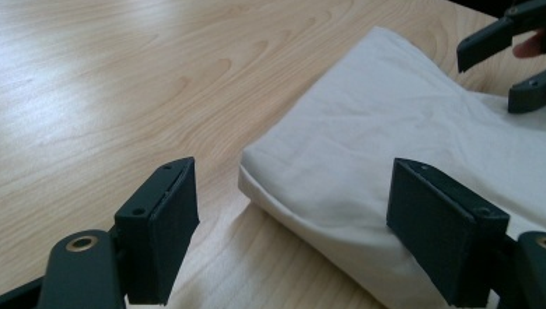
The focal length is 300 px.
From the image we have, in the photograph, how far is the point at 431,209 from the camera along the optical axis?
0.080 m

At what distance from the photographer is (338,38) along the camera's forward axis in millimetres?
300

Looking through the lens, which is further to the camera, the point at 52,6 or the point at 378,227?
the point at 52,6

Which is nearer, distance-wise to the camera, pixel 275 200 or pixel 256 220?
pixel 275 200

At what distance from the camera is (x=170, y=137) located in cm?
17.2

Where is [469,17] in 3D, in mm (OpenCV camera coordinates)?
(262, -182, 411)

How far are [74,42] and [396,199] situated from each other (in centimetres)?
24.4

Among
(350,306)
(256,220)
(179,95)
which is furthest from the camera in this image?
(179,95)

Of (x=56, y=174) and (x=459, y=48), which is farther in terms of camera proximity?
(x=459, y=48)

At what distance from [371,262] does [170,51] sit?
0.209m

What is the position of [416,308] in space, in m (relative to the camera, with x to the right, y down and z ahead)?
(0.049, 0.053, 0.104)

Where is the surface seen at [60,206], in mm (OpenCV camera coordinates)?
(-94, 23, 132)

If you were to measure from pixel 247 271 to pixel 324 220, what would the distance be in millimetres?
42

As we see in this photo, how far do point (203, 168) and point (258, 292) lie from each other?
0.070 m

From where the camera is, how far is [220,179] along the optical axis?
15.6cm

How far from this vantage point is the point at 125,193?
14.0 centimetres

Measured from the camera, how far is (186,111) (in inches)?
7.47

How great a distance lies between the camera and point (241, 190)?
0.142m

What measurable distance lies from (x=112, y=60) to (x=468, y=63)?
26.5cm

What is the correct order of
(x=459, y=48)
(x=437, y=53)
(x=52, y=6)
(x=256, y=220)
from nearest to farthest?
(x=256, y=220), (x=459, y=48), (x=52, y=6), (x=437, y=53)

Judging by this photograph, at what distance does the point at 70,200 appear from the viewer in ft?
0.441

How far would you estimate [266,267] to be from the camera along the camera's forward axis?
0.127m

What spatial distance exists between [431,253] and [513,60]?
1.161ft
